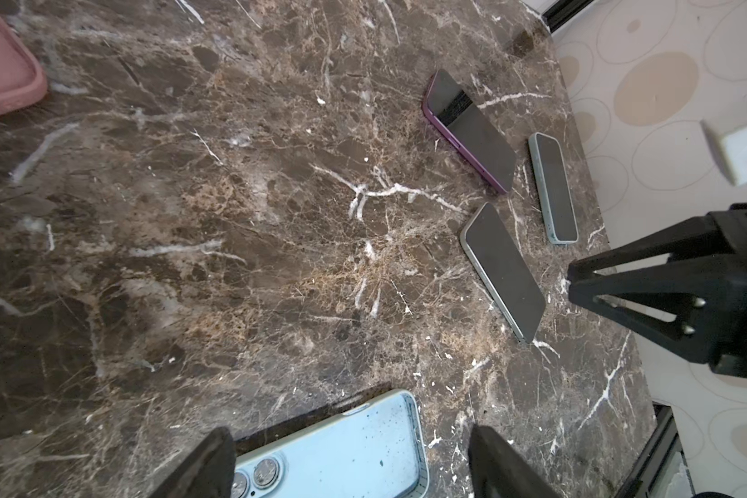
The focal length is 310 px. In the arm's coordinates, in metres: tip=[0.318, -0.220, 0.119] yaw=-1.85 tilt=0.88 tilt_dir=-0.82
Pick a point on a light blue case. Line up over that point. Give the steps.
Light blue case: pixel (351, 464)
Where the gripper would land: (252, 405)
Offset right in the image ≈ 0.070 m
Offset up in the image ≈ -0.040 m
Image right, in the arm's axes = (cos(yaw), sin(yaw)) = (cos(-1.85), sin(-1.85)) = (-0.276, -0.961)
Image up, in the arm's axes = (-sin(yaw), cos(yaw)) = (0.961, -0.276)
Move = offset right × image right + offset up × image up = 0.070 × (-0.276, -0.961) + (-0.040) × (0.961, -0.276) = (-0.058, -0.056) m
New position = tip + move = (0.318, -0.220) + (-0.058, -0.056) = (0.260, -0.276) m
Distance to move = √((-0.058)² + (-0.056)²) = 0.081 m
Lined up before the move (within 0.02 m)? 0.081 ≥ 0.02, so no
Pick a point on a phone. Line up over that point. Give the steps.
Phone: pixel (451, 110)
Where the gripper would land: (252, 405)
Offset right in the image ≈ 0.187 m
Offset up in the image ≈ 0.269 m
Image right, in the arm's axes = (cos(yaw), sin(yaw)) = (cos(-1.85), sin(-1.85)) = (-0.276, -0.961)
Image up, in the arm's axes = (-sin(yaw), cos(yaw)) = (0.961, -0.276)
Move = offset right × image right + offset up × image up = 0.187 × (-0.276, -0.961) + 0.269 × (0.961, -0.276) = (0.207, -0.254) m
New position = tip + move = (0.318, -0.220) + (0.207, -0.254) = (0.525, -0.474) m
Distance to move = √(0.207² + (-0.254)²) = 0.328 m
Lined up before the move (within 0.02 m)? 0.328 ≥ 0.02, so no
